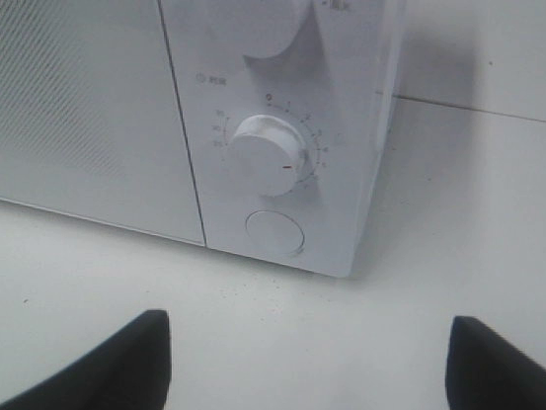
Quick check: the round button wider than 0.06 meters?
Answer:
Nope
